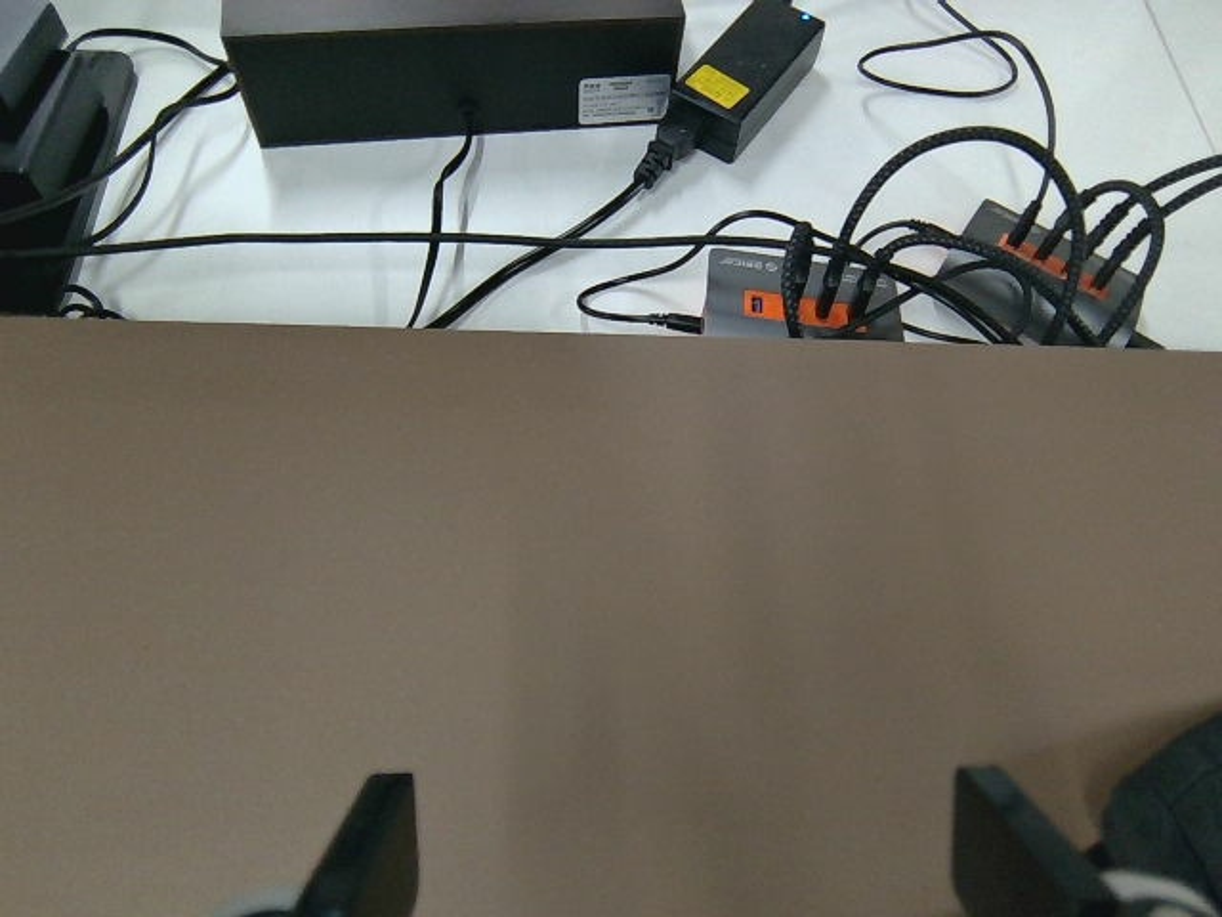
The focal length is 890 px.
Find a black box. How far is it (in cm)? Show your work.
Pixel: (333, 71)
Edge pixels: (237, 73), (673, 73)
Apparent span = 673 - 237 = 436 px
Real span: about 22.0 cm
Depth = focal length * real span / apparent span = 890 * 22.0 / 436 = 44.9 cm
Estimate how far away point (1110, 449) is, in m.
0.343
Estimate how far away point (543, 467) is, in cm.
32.3
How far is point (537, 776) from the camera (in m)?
0.268
